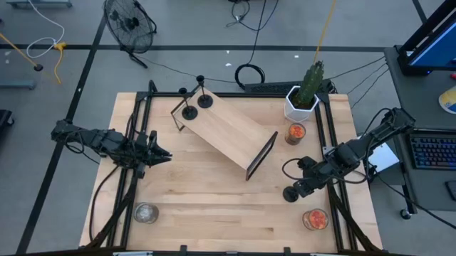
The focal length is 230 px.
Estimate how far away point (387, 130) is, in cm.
66.9
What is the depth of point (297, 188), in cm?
75.0
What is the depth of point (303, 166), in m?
0.777
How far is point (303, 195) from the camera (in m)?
0.734
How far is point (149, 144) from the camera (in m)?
0.811
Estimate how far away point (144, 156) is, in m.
0.765
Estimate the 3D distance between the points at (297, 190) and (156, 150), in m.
0.507
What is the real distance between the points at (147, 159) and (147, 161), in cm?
0.8
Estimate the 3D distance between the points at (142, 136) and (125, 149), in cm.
8.1
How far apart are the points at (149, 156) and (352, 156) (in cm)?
62.9
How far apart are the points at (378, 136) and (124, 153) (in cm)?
80.5
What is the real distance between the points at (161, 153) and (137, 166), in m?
0.107
